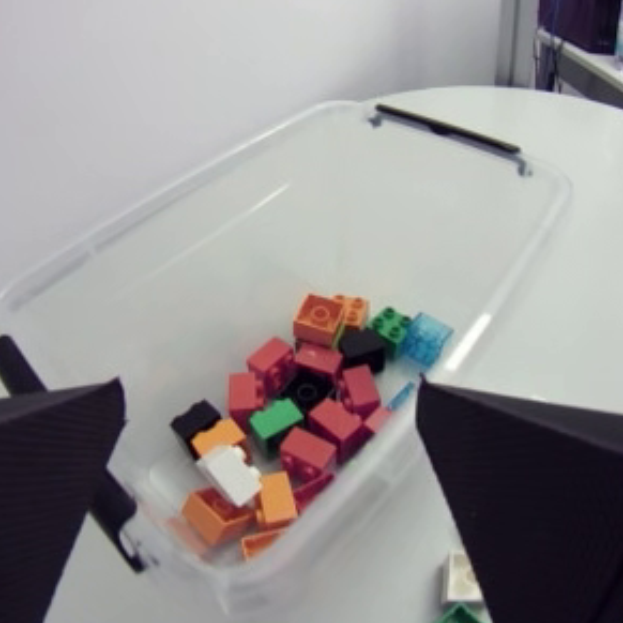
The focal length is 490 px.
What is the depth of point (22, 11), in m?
0.366
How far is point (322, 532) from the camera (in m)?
0.122
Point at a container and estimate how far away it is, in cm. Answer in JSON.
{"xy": [358, 206], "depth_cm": 36.6}
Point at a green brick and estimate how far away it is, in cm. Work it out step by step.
Position in the image: (277, 418)
Opposite edges: (254, 444), (293, 405)
Size in pixels = √((293 − 254)² + (444 − 405)²) = 55 px
Actual size ≈ 3.7 cm
Distance from the camera = focal length × actual size / size in pixels = 490 × 3.7 / 55 = 33.0 cm
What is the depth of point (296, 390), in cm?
33.5
